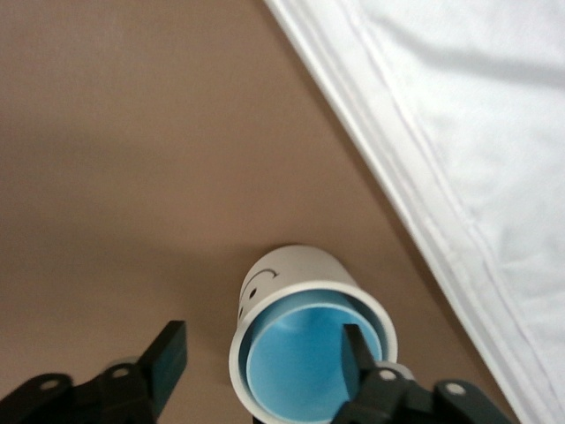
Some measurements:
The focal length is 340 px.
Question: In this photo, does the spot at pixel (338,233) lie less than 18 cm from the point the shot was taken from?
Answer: No

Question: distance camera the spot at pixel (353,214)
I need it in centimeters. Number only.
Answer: 25.1

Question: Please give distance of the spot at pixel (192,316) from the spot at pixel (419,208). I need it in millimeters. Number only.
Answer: 190

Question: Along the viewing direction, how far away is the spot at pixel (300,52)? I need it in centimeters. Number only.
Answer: 21.3

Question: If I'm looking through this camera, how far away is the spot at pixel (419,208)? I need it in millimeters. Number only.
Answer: 246

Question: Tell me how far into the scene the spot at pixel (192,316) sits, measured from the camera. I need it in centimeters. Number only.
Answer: 26.8

